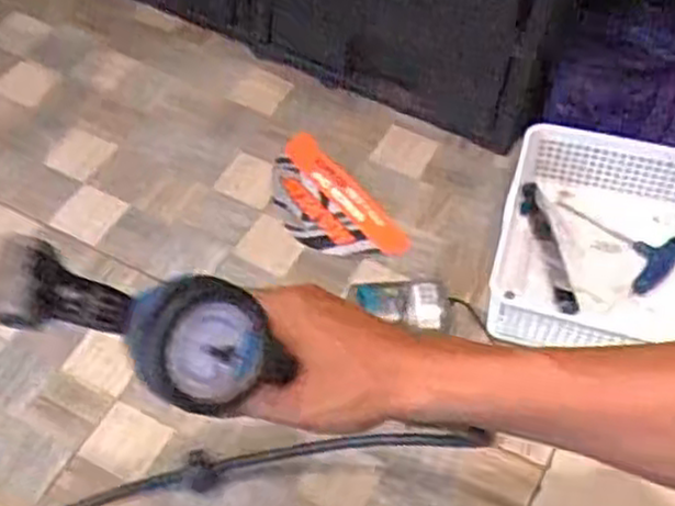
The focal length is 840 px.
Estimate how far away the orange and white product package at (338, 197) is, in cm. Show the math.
Opposite edges: (286, 141), (399, 254)
Actual span across the line of sight ≈ 18.3 cm
Apparent span = √((399 - 286)² + (254 - 141)²) = 160 px
Depth = focal length · actual span / apparent span = 840 · 18.3 / 160 = 96.1 cm
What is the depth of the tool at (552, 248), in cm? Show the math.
Opposite edges: (524, 183), (567, 314)
Actual span across the line of sight ≈ 14.9 cm
Apparent span = √((567 - 524)² + (314 - 183)²) = 138 px
Depth = focal length · actual span / apparent span = 840 · 14.9 / 138 = 90.7 cm
